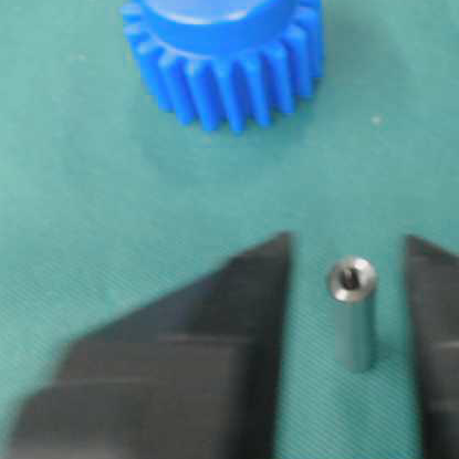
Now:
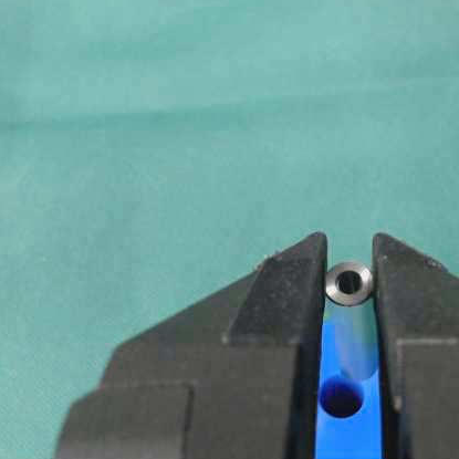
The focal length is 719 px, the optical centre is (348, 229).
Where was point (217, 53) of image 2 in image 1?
out of view
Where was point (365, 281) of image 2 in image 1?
moved
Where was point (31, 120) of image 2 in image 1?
out of view
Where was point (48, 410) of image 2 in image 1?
out of view
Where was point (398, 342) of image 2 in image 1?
on the gripper
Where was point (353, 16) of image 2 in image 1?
out of view
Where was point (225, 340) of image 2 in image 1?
on the gripper
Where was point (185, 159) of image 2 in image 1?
out of view
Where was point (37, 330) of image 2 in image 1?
out of view
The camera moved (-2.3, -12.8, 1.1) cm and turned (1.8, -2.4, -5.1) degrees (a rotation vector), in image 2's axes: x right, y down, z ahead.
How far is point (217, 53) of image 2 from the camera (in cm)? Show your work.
In image 1: out of view, so can't triangulate
Depth ≈ 34.8 cm
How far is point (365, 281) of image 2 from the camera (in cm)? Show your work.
In image 1: it moved, so can't triangulate
Depth ≈ 14.8 cm
